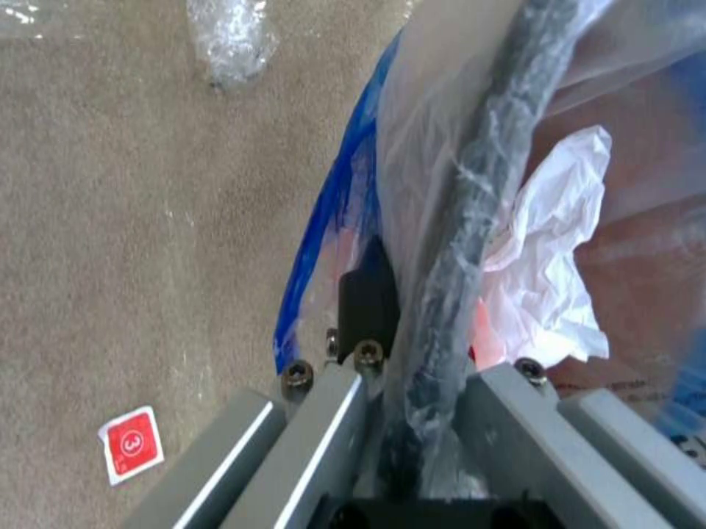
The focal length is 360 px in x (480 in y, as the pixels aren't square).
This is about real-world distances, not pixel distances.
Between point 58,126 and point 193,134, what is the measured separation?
0.124 meters

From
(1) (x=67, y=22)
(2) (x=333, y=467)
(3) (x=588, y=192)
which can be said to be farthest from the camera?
(1) (x=67, y=22)

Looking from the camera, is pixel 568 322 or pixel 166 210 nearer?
pixel 568 322

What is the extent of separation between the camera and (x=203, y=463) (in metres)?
0.070

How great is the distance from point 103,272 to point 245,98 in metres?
0.207

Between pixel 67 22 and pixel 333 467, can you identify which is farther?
pixel 67 22

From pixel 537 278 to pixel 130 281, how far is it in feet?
1.258

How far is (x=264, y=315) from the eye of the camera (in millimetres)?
427

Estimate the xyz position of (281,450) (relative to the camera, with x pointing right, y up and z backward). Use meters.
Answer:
(-0.014, -0.029, -0.073)

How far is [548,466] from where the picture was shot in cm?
6.7

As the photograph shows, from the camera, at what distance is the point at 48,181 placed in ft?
1.150

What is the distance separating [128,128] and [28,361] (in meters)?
0.199

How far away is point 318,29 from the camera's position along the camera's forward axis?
0.439 meters

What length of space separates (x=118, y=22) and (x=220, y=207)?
17.2 cm

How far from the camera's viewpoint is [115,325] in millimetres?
374

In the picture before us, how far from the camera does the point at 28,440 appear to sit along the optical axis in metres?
0.350

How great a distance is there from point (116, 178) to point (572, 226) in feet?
1.335

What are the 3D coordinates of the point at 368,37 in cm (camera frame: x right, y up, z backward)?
(2.1, 21.9, -46.1)

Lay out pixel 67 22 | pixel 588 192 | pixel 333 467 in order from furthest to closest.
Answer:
pixel 67 22
pixel 588 192
pixel 333 467

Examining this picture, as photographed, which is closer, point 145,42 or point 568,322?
point 568,322

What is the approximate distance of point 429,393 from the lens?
0.085 m

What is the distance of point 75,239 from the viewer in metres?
0.360

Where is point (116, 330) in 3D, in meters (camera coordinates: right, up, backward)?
(-0.248, -0.053, -0.374)
